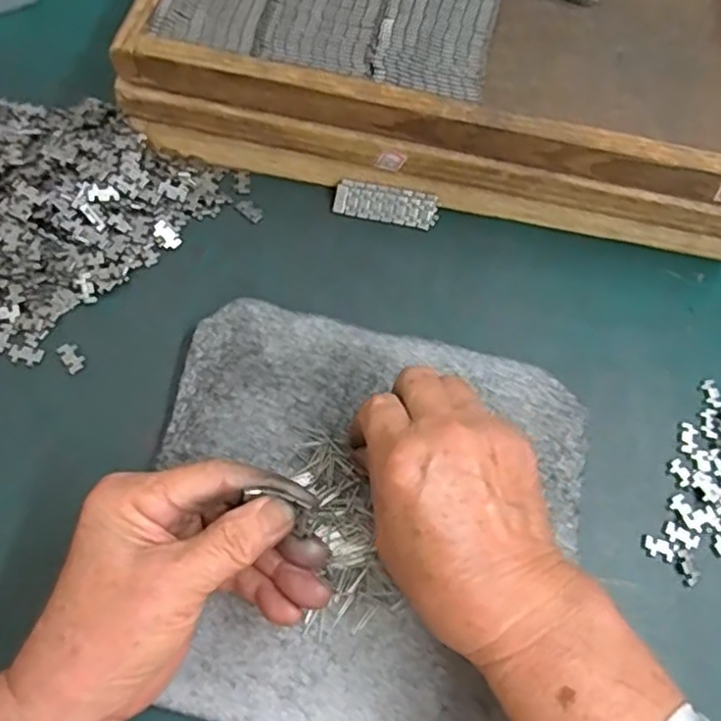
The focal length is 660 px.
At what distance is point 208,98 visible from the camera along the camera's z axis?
0.38 meters

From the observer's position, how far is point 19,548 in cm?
32.2

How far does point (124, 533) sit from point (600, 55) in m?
0.39

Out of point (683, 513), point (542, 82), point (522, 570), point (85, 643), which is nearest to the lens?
point (85, 643)

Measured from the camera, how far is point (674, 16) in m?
0.43

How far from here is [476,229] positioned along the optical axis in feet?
1.38

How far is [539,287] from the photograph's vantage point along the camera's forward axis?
1.338 feet

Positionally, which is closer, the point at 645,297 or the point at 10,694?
the point at 10,694

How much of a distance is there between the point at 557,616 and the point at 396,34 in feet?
1.04

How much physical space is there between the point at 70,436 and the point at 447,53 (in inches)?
11.71

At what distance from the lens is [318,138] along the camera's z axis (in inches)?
15.23

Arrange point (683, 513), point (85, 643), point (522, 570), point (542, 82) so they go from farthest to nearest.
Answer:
point (542, 82) → point (683, 513) → point (522, 570) → point (85, 643)

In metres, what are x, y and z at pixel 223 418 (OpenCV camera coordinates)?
(-0.073, 0.031, 0.352)

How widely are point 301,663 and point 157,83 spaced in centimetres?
31.7

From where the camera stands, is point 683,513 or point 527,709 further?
point 683,513

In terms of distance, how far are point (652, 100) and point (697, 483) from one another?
0.23m

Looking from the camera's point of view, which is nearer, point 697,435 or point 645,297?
point 697,435

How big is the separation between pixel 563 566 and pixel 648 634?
96 mm

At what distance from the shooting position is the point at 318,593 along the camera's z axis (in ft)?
0.91

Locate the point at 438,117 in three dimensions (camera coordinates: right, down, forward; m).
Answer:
(0.042, -0.131, 0.356)

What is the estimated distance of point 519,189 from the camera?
0.39m

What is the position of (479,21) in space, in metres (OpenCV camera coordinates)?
(0.070, -0.201, 0.393)

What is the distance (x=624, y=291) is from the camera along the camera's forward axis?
410 mm
